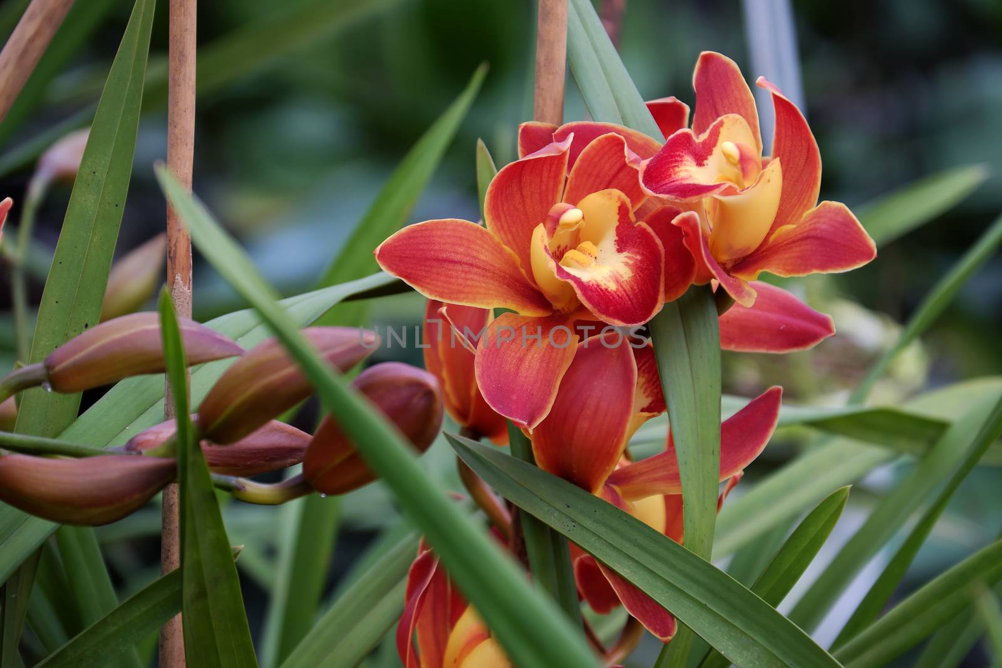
The span of the orchid flower at (626, 485) from edge to edge is 6.9 cm.
The estimate for the length of the orchid flower bud at (128, 350) is 4.3 cm.
Seen from the camera, the green leaf at (692, 404) lies at a depth of 27.6 cm.
